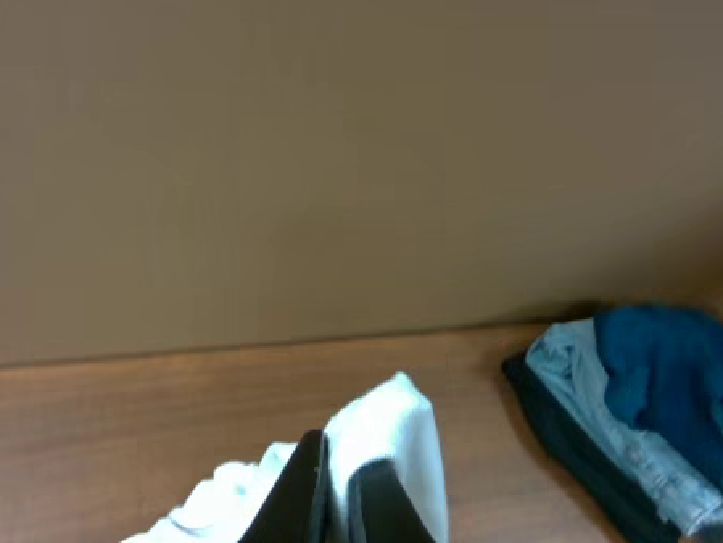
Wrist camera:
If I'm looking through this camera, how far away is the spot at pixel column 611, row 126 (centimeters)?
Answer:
50.6cm
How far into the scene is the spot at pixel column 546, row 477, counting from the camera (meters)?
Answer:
0.636m
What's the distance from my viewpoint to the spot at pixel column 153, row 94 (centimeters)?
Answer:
35.7cm
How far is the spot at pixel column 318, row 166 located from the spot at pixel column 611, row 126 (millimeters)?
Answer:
287mm
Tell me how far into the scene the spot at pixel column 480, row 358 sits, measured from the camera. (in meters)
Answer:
0.738m
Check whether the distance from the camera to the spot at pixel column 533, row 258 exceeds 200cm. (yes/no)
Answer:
no
